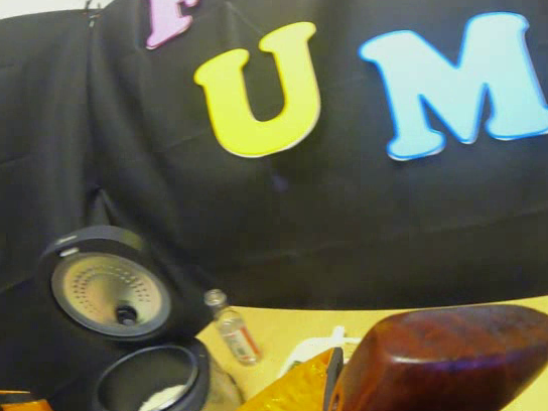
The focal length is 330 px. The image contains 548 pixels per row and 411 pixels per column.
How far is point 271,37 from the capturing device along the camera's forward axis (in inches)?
26.80

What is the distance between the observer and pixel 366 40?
0.594 m

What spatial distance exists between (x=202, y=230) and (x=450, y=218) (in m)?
0.686

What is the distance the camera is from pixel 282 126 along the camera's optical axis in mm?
726

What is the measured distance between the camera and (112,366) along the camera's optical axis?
1.528 feet

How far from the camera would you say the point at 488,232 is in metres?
0.576

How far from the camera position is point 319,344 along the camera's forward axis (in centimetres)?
61.1

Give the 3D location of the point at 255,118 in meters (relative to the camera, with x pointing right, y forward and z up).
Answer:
(-0.053, 0.766, 0.238)

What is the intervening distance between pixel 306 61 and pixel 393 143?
0.937 feet

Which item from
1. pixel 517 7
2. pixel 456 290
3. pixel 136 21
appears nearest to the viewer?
pixel 517 7

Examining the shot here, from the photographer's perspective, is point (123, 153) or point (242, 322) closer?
point (242, 322)

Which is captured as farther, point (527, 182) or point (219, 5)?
point (219, 5)

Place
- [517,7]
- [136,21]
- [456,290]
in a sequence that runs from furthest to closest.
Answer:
[136,21], [456,290], [517,7]

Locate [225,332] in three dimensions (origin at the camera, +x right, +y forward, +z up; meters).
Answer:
(-0.112, 0.610, -0.287)

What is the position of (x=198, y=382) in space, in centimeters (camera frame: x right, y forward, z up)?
(-12.5, 39.0, -27.6)

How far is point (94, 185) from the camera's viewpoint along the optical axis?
42.75 inches

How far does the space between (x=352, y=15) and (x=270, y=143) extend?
38.7cm

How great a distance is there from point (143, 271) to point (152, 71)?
2.490 feet

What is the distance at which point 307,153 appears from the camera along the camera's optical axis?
729mm

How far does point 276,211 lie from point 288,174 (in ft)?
0.367

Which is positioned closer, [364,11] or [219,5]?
[364,11]

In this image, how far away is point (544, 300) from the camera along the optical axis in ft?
1.472

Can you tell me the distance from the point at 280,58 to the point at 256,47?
8.4 centimetres
